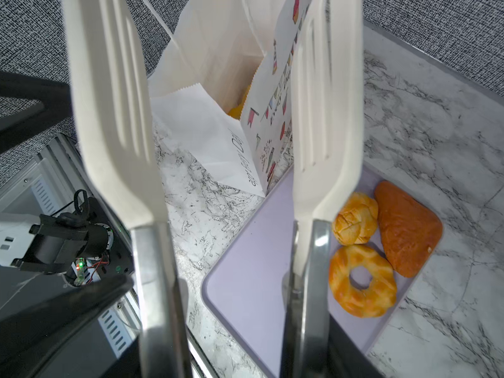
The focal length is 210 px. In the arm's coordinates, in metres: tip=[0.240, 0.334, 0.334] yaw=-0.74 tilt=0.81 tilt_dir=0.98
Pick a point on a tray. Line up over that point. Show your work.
Tray: at (241, 290)
Going straight down, the gripper lands at: (268, 268)
Error right in the picture ≈ -0.050 m
Error up in the picture ≈ -0.035 m
Picture right, in the arm's axes = (cos(yaw), sin(yaw)) = (cos(-0.74), sin(-0.74)) = (0.738, -0.674)
Picture up, in the arm's axes = (-sin(yaw), cos(yaw)) = (0.674, 0.738)
Move = error right × picture right + error up × picture up = -0.050 × (0.738, -0.674) + (-0.035) × (0.674, 0.738) = (-0.060, 0.008) m
New position = tip + move = (0.240, 0.334) + (-0.060, 0.008) = (0.180, 0.342) m
Length of the move = √((-0.060)² + 0.008²) = 0.061 m
Lined up before the move (within 0.02 m)? 0.061 ≥ 0.02, so no
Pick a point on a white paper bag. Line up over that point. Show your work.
White paper bag: at (212, 59)
Going straight down, the gripper lands at: (268, 268)
Error right in the picture ≈ -0.059 m
Error up in the picture ≈ 0.262 m
Picture right, in the arm's axes = (cos(yaw), sin(yaw)) = (cos(-0.74), sin(-0.74)) = (0.738, -0.674)
Picture up, in the arm's axes = (-sin(yaw), cos(yaw)) = (0.674, 0.738)
Move = error right × picture right + error up × picture up = -0.059 × (0.738, -0.674) + 0.262 × (0.674, 0.738) = (0.133, 0.233) m
New position = tip + move = (0.240, 0.334) + (0.133, 0.233) = (0.373, 0.567) m
Length of the move = √(0.133² + 0.233²) = 0.268 m
Lined up before the move (within 0.02 m)? 0.268 ≥ 0.02, so no
